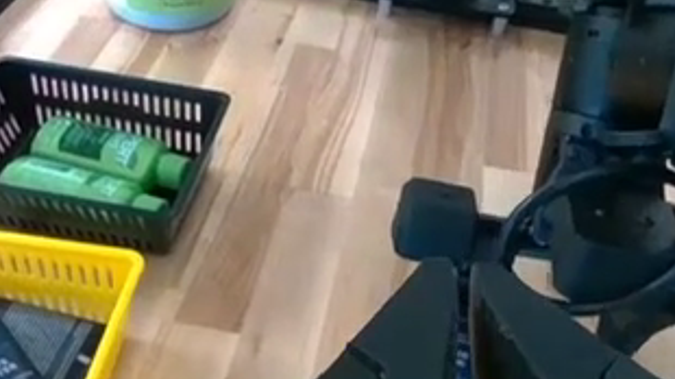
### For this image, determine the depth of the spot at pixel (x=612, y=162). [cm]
29.2

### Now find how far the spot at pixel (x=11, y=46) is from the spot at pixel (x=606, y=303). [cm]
49.3

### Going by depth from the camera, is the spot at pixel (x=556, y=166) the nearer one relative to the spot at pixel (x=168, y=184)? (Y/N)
Y

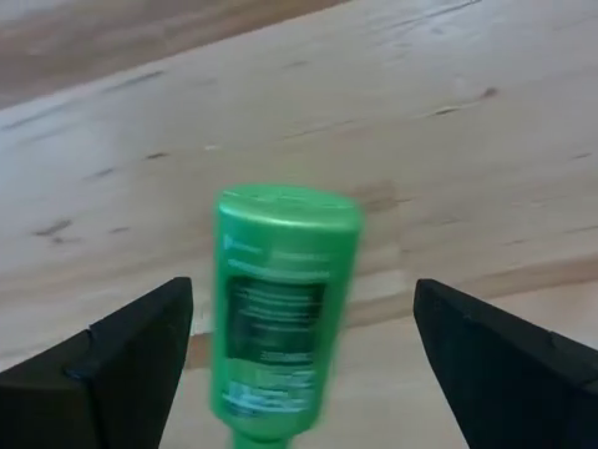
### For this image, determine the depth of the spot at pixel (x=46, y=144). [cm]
11.0

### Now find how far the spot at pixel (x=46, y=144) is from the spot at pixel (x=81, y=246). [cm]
3.4

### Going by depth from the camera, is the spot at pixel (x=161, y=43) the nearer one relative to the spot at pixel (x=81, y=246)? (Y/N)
Y

